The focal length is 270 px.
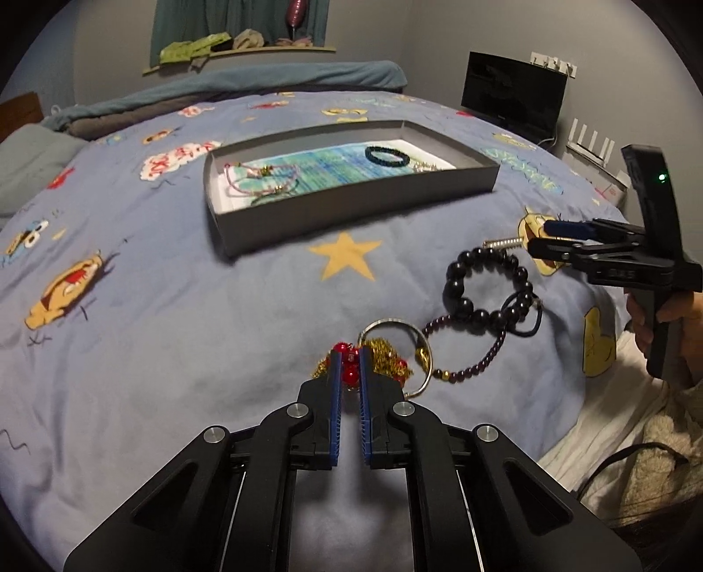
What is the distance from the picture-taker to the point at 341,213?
20.1 centimetres

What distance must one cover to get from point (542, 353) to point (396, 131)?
365 millimetres

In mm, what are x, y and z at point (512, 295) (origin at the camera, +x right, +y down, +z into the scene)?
(138, 4, 203)

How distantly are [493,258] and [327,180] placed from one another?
7.04 inches

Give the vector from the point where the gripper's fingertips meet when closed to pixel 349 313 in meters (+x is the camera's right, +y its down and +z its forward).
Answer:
(-0.001, -0.021, 0.031)

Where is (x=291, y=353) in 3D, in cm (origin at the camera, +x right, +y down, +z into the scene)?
(-3.2, 3.4, 13.9)

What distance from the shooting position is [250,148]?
0.954ft

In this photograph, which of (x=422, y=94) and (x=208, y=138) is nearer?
(x=208, y=138)

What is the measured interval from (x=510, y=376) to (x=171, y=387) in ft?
0.670

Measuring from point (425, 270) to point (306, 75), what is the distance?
4.053 ft

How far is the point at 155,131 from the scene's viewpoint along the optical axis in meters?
0.511

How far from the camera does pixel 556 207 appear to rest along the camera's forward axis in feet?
0.960

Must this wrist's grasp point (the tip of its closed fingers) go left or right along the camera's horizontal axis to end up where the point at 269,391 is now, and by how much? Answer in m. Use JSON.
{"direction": "left", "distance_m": 0.042}

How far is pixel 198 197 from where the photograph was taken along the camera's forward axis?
24.0 centimetres

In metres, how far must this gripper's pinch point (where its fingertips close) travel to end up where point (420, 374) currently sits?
0.050

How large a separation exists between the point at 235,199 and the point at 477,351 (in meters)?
0.248

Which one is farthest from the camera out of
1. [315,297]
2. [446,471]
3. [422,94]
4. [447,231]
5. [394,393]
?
[422,94]

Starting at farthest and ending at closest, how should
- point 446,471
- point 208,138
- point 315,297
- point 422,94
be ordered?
point 422,94, point 208,138, point 315,297, point 446,471

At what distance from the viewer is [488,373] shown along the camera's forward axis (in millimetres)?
155

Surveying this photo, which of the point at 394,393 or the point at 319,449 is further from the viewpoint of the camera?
the point at 394,393

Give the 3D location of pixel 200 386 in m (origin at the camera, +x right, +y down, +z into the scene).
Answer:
(-0.075, 0.048, 0.114)

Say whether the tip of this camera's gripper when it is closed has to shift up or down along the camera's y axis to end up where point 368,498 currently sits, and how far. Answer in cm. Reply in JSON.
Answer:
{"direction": "down", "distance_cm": 6.5}

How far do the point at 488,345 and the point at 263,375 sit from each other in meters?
0.146

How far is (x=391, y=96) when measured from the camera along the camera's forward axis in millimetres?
943

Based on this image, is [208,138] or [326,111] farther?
[326,111]

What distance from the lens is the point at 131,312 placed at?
0.130 metres

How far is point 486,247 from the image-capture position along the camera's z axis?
21.0 cm
